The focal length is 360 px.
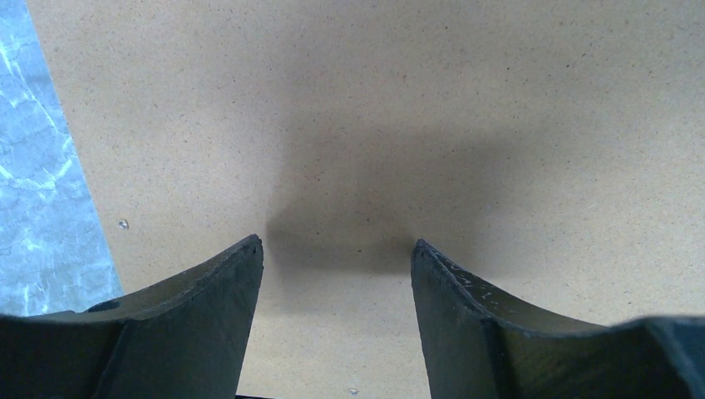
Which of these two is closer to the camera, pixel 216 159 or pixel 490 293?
pixel 490 293

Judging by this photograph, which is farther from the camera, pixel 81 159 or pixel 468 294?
pixel 81 159

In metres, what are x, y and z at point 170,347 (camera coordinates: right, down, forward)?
(-0.037, 0.030, 0.073)

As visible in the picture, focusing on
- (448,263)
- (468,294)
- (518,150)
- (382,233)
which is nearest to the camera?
(468,294)

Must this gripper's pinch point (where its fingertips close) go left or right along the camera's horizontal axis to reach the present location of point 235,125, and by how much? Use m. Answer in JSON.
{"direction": "left", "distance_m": 0.040}

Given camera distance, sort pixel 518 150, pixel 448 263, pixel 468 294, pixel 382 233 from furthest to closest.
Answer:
pixel 382 233
pixel 518 150
pixel 448 263
pixel 468 294

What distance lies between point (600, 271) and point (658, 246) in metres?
0.023

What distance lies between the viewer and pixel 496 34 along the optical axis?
120 millimetres

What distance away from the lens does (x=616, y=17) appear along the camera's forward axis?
114 millimetres

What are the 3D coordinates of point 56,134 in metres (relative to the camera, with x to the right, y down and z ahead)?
(-0.127, -0.029, 0.153)

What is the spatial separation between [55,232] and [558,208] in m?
0.228

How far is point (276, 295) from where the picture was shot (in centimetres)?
17.6

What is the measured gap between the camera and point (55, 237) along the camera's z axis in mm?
173

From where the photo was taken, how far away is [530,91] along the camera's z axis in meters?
0.126

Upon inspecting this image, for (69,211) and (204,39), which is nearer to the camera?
(204,39)

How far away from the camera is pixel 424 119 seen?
0.442 feet

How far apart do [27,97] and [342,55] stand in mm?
132

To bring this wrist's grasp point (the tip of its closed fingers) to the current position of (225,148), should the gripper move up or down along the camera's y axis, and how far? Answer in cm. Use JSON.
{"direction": "up", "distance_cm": 3.9}

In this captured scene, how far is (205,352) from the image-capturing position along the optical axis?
90mm

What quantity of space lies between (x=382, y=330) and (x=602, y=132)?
128 millimetres

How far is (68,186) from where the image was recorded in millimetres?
163

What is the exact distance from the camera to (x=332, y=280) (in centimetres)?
17.0

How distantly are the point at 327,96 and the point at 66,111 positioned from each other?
0.368ft

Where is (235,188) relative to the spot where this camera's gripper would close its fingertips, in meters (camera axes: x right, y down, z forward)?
(-0.044, -0.023, 0.005)

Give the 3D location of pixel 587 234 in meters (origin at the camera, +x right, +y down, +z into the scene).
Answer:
(0.097, 0.014, 0.146)

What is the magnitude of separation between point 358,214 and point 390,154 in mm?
30

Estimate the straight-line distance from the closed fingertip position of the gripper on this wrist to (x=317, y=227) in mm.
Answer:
14
